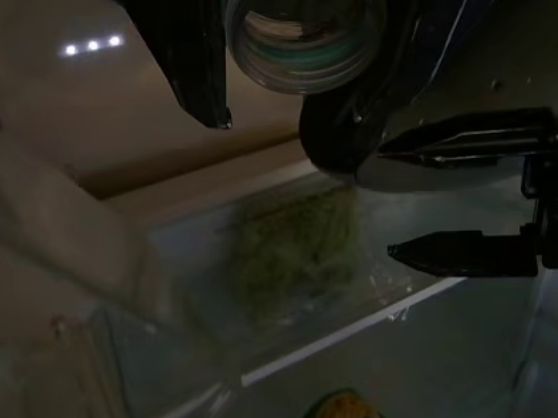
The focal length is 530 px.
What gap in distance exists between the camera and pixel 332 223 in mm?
606

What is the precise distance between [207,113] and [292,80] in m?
0.02

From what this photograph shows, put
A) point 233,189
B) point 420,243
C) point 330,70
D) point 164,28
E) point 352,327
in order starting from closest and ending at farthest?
point 164,28 → point 330,70 → point 420,243 → point 352,327 → point 233,189

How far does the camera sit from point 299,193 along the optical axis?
0.62 m

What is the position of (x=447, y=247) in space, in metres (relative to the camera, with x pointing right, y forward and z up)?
(0.092, 0.298, -0.021)

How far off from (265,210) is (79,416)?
383mm

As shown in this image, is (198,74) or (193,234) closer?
(198,74)

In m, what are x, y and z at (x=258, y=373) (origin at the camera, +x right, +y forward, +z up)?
(-0.016, 0.420, -0.128)

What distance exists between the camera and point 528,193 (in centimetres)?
25.2

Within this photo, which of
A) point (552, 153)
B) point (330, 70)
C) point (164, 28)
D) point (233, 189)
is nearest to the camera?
point (164, 28)

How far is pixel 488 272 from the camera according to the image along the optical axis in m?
0.29

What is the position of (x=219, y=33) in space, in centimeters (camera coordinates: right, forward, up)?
(-0.9, 8.2, 2.8)

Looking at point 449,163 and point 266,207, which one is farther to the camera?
point 266,207

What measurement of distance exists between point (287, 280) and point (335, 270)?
5.1 centimetres

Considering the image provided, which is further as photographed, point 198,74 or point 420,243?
point 420,243

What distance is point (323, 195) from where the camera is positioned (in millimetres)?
629

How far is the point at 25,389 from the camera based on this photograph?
0.815 ft

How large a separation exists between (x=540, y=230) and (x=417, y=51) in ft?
0.66

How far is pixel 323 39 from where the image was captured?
0.09m

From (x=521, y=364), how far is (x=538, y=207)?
480 millimetres

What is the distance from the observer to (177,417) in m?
0.40

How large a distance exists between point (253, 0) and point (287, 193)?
53.3 centimetres

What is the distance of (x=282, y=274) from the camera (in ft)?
1.83
